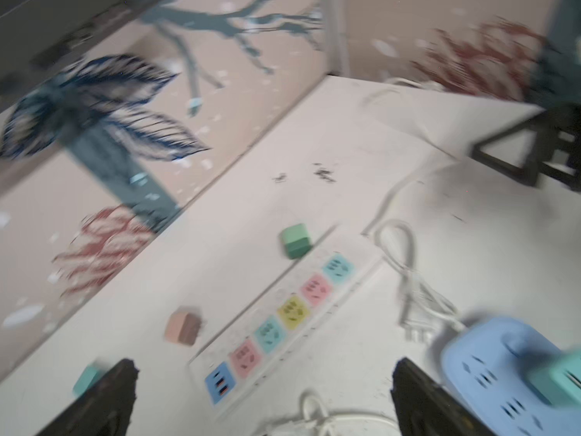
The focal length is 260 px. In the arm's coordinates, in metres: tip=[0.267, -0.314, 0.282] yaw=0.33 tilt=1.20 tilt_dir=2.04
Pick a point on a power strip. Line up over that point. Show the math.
Power strip: pixel (244, 354)
Spot straight below the gripper: (343, 431)
Offset right in the picture ~ -0.108 m
Offset up in the picture ~ 0.078 m
Picture right, in the arm's axes = (cos(yaw), sin(yaw)) = (cos(0.33), sin(0.33)) = (0.946, 0.324)
Picture up, in the arm's axes = (-sin(yaw), cos(yaw)) = (-0.324, 0.946)
Move = offset right * picture right + offset up * picture up = -0.108 * (0.946, 0.324) + 0.078 * (-0.324, 0.946) = (-0.127, 0.039) m
Goal = tip + move = (0.267, -0.314) + (-0.127, 0.039) = (0.140, -0.275) m
Length of the move = sqrt((-0.127)**2 + 0.039**2) = 0.133 m
Lined up to begin with (within 0.02 m)? 0.133 >= 0.02, so no
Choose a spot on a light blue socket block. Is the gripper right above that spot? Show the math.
Light blue socket block: pixel (571, 370)
Spot straight below the gripper: (343, 431)
Offset right in the picture ~ 0.188 m
Offset up in the picture ~ 0.024 m
Picture right, in the arm's axes = (cos(yaw), sin(yaw)) = (cos(0.33), sin(0.33)) = (0.946, 0.324)
Picture up, in the arm's axes = (-sin(yaw), cos(yaw)) = (-0.324, 0.946)
Move = offset right * picture right + offset up * picture up = 0.188 * (0.946, 0.324) + 0.024 * (-0.324, 0.946) = (0.170, 0.084) m
Goal = tip + move = (0.267, -0.314) + (0.170, 0.084) = (0.437, -0.230) m
Length of the move = sqrt(0.170**2 + 0.084**2) = 0.190 m
Lined up (within 0.02 m)? 0.190 >= 0.02, so no
